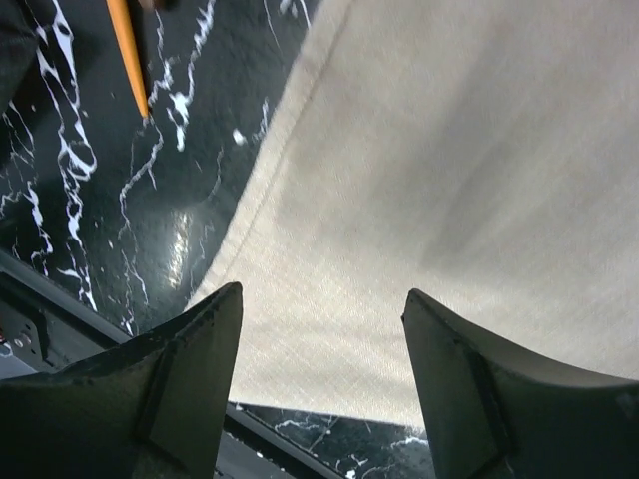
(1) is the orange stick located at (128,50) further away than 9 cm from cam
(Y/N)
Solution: Y.
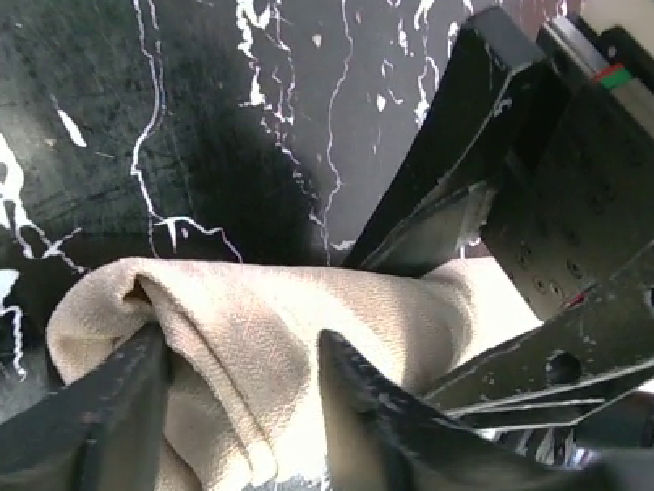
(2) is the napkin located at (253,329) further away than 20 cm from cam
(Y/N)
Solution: N.
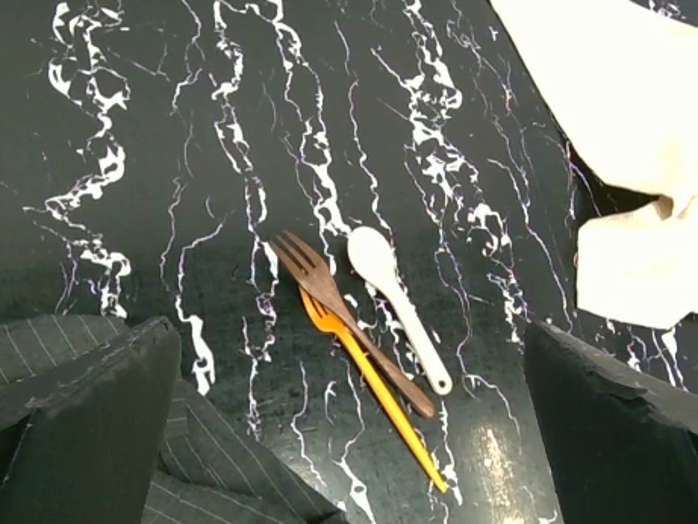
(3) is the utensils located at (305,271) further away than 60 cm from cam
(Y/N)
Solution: N.
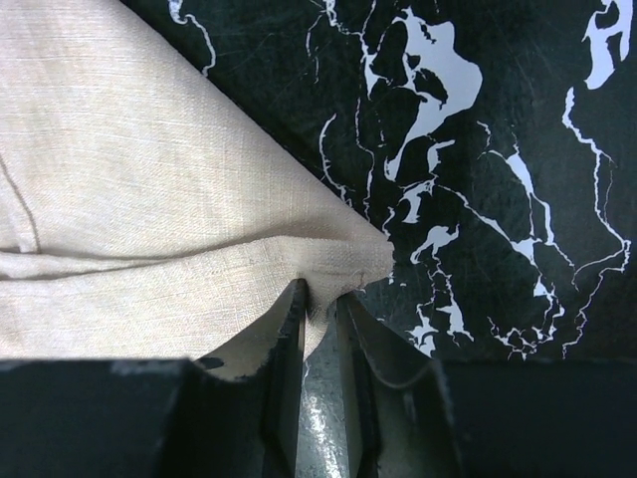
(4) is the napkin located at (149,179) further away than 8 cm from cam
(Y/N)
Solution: Y.
